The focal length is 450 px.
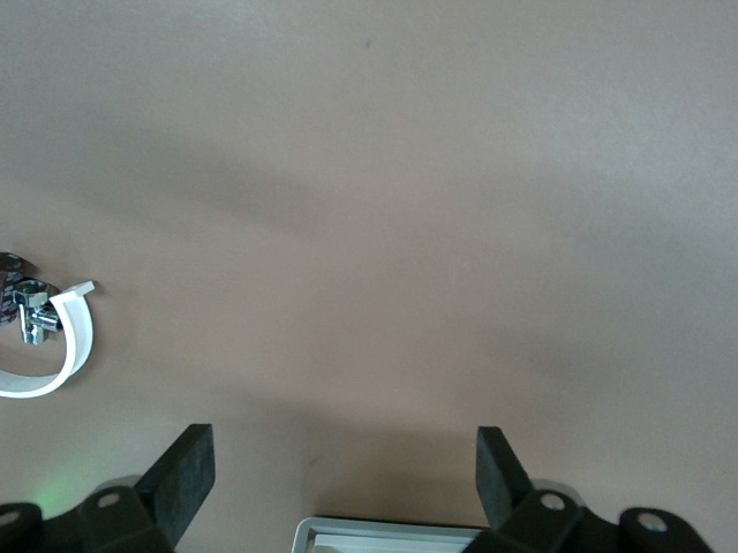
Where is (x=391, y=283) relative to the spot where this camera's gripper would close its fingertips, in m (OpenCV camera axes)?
(0.026, -0.060, 0.207)

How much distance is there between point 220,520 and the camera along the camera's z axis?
0.502 meters

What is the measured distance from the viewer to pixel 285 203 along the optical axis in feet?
1.152

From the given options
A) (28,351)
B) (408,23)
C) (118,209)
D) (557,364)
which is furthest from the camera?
(28,351)

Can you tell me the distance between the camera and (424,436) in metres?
0.432

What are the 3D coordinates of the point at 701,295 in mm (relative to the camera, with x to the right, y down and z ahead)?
(264, 11, 355)

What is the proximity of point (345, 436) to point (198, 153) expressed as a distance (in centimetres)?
28.9

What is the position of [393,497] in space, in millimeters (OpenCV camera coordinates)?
(22, 227, 468)

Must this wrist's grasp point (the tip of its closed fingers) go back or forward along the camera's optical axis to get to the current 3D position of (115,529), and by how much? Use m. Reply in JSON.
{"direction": "back", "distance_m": 0.072}

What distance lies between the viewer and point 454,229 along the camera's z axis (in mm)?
350

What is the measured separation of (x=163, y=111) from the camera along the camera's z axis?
330 millimetres

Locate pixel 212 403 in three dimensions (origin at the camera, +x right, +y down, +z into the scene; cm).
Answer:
(-15.6, 12.0, 43.6)

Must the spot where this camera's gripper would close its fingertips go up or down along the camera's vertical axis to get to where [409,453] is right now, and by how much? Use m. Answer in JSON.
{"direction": "down", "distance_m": 0.108}

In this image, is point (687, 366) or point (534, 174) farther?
point (687, 366)

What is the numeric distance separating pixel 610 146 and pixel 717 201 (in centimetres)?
9.2

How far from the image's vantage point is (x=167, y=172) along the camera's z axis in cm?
34.8

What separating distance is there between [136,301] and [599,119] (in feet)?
1.314

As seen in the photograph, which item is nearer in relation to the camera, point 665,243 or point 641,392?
point 665,243

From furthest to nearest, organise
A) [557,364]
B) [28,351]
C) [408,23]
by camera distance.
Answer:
[28,351] > [557,364] > [408,23]

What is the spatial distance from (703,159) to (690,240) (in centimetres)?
6.0

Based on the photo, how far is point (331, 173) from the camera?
339mm

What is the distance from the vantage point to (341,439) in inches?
17.40

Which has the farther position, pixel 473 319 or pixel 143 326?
pixel 143 326

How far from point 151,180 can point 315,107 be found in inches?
5.67

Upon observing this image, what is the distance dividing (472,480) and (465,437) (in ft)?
0.189

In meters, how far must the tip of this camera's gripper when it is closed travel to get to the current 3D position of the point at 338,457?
0.312

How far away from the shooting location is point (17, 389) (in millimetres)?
425
